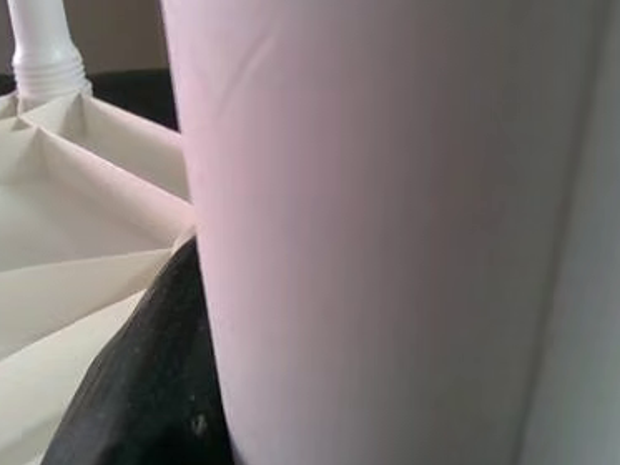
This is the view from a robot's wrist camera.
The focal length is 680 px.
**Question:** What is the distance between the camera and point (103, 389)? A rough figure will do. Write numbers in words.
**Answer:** Six centimetres

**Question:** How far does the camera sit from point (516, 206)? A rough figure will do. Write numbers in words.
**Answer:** Five centimetres

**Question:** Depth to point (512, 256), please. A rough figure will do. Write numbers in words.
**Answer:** Five centimetres

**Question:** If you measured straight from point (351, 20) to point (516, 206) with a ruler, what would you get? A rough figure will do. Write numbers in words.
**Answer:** Two centimetres

